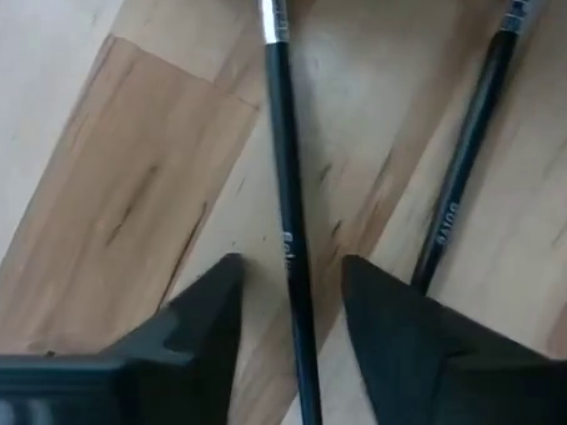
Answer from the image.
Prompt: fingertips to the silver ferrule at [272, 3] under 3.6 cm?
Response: no

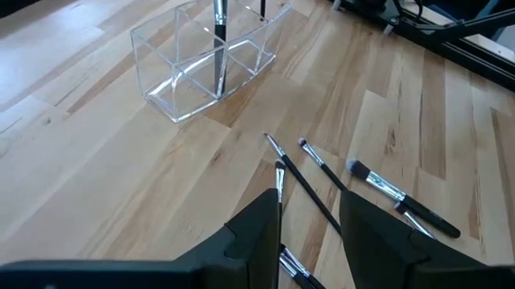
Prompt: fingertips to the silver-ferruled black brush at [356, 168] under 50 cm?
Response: yes

